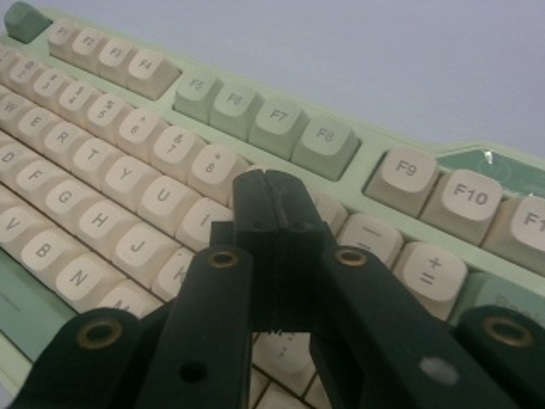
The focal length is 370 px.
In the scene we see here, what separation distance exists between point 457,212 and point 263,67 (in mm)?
137

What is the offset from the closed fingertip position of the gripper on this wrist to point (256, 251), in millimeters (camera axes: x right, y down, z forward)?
(-2, 4, -34)

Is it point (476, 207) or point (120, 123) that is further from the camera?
point (120, 123)

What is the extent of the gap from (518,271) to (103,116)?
15.1cm

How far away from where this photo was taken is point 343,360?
0.231ft

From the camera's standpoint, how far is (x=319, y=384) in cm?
9.7

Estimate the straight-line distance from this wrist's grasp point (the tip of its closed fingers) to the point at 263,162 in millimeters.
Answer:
30

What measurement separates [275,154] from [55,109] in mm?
101

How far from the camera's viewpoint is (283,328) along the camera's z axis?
0.266 feet

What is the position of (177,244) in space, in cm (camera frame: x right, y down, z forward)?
(-3.1, 1.3, 12.1)

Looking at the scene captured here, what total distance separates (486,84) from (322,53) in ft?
0.27

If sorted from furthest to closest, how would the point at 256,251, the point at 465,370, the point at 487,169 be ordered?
the point at 487,169, the point at 256,251, the point at 465,370

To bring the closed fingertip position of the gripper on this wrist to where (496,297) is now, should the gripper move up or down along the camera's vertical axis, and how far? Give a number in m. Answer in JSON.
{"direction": "down", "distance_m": 0.018}

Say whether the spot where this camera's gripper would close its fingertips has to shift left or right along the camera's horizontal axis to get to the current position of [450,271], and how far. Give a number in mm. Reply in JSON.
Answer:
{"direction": "right", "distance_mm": 50}

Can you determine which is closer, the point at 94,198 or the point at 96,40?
the point at 94,198

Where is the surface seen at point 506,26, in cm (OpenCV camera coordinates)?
(12.6, -9.7, 21.2)

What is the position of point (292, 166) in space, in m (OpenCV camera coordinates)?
(0.007, -0.014, 0.133)

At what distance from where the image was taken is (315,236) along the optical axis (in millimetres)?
79

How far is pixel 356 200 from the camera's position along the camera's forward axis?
0.12 m

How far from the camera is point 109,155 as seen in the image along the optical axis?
137mm

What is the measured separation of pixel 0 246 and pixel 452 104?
20.4 centimetres

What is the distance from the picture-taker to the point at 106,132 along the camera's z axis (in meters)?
0.14

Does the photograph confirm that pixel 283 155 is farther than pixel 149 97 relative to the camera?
No

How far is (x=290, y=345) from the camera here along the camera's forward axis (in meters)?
0.10

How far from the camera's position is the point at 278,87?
0.650 ft

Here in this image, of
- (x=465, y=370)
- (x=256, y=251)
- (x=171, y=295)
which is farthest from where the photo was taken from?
(x=171, y=295)
